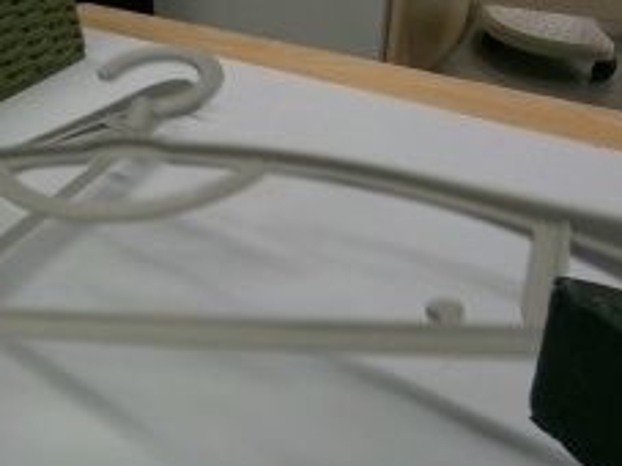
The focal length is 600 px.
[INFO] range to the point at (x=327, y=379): 26.6 centimetres
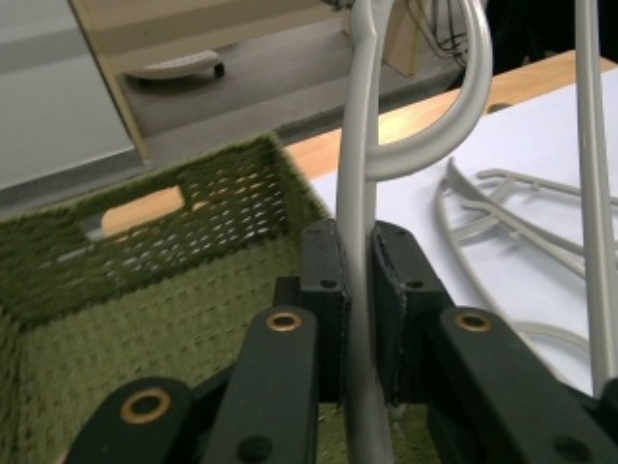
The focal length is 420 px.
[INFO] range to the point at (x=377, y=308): 8.9 centimetres
